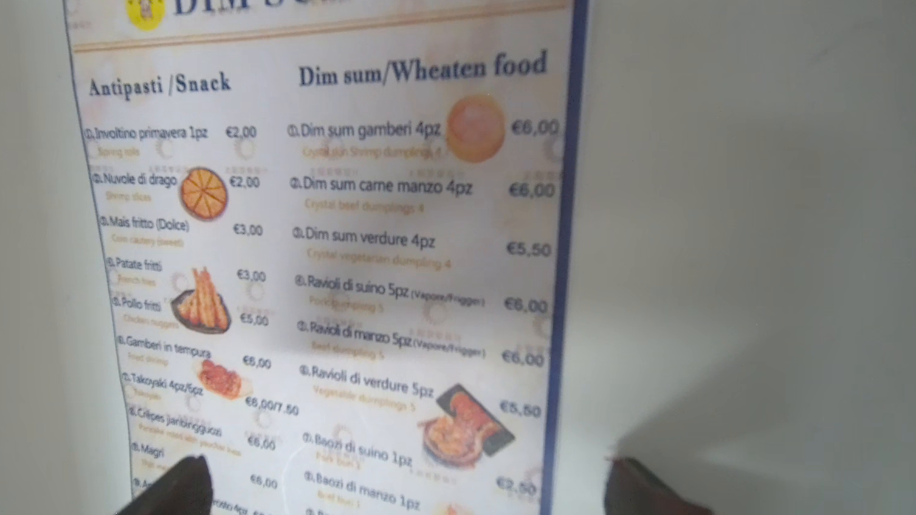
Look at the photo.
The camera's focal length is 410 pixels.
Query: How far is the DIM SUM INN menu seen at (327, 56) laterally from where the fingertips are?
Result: Looks like 0.8 in to the left.
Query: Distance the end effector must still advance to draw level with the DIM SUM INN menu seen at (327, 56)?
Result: Looks like 1.6 in.
